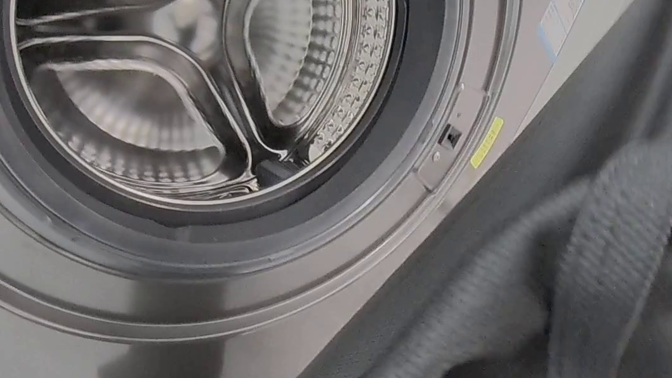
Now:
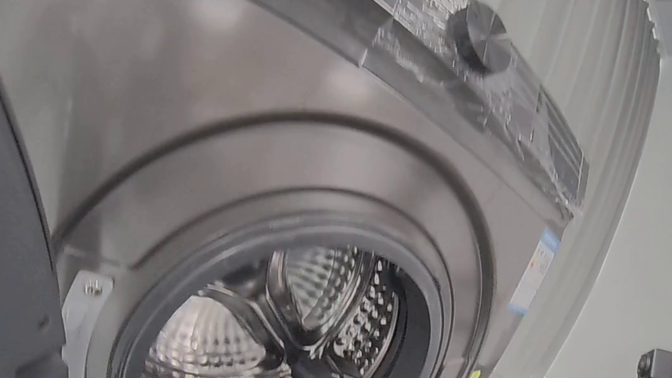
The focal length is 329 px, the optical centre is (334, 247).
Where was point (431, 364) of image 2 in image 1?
[443, 73]
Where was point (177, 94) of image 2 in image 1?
out of view
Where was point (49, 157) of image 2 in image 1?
out of view
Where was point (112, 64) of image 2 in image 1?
out of view
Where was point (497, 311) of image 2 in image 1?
[526, 31]
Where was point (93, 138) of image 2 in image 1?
out of view
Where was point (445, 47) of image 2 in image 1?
out of view
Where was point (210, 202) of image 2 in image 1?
out of view
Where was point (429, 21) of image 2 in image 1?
out of view
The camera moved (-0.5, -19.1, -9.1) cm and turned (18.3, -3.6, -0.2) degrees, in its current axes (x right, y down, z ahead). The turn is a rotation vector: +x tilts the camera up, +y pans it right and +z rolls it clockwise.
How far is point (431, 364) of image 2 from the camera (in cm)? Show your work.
Same point in image 1: (443, 73)
Lens distortion: too large to triangulate
Depth ≈ 34.4 cm
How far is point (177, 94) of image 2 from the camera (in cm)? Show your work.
Same point in image 1: out of view, so can't triangulate
Depth ≈ 15.7 cm
